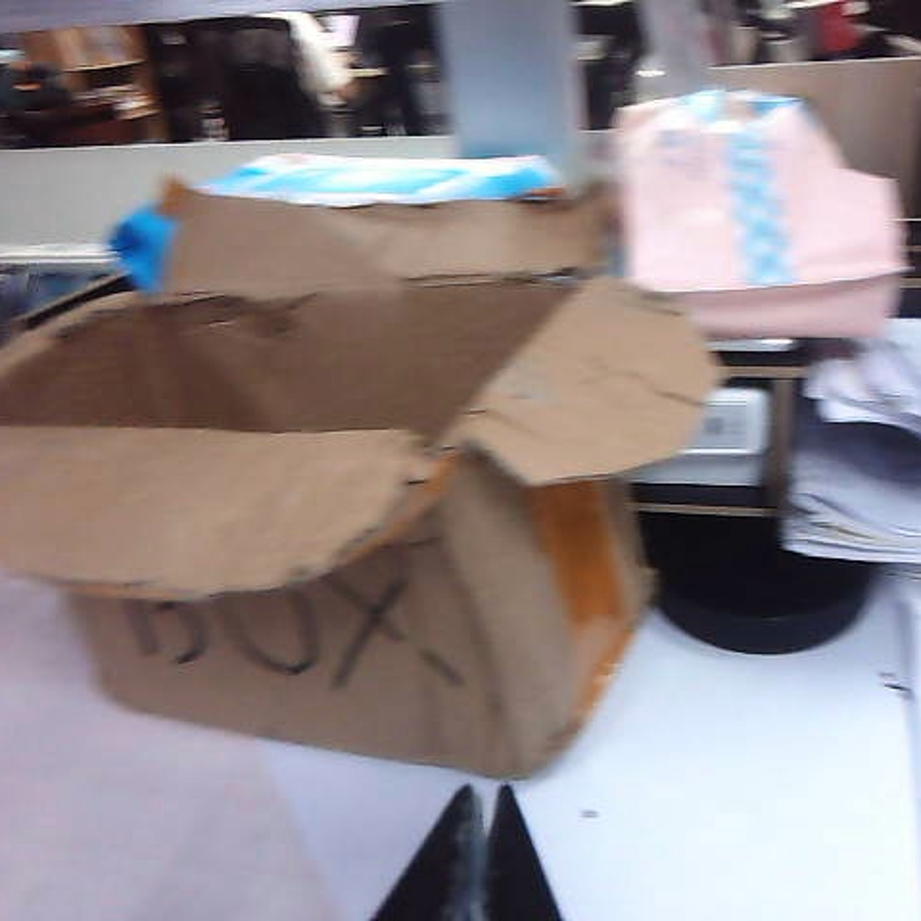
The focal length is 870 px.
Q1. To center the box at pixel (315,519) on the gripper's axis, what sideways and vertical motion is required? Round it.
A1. left: 6 centimeters, then down: 4 centimeters

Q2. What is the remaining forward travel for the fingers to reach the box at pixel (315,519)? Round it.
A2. roughly 11 centimeters

